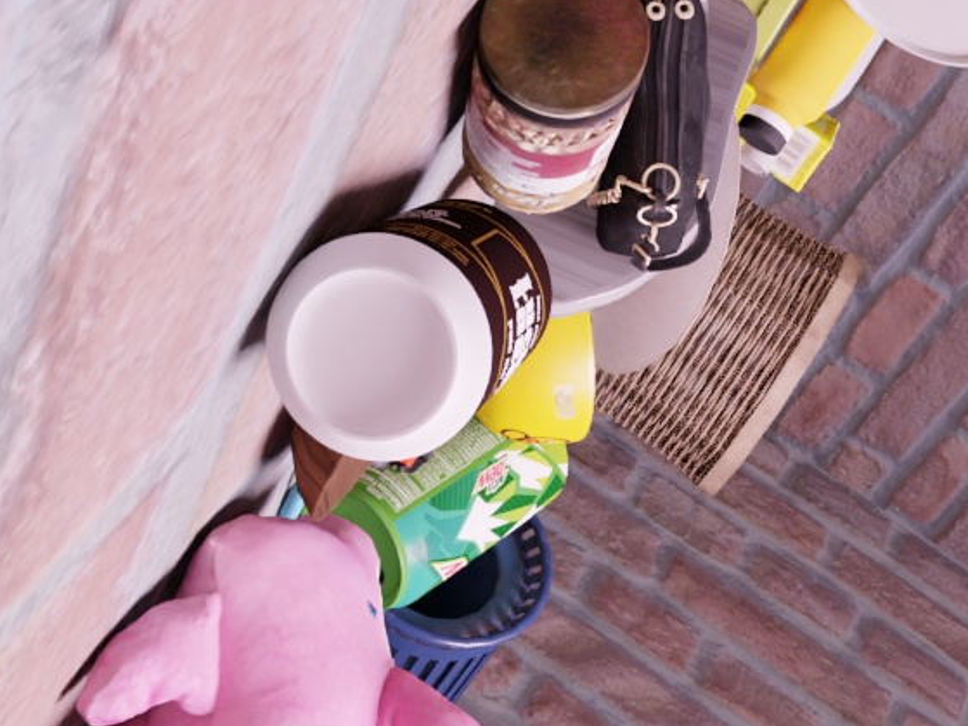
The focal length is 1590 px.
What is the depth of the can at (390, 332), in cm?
54.2
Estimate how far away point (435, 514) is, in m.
0.85
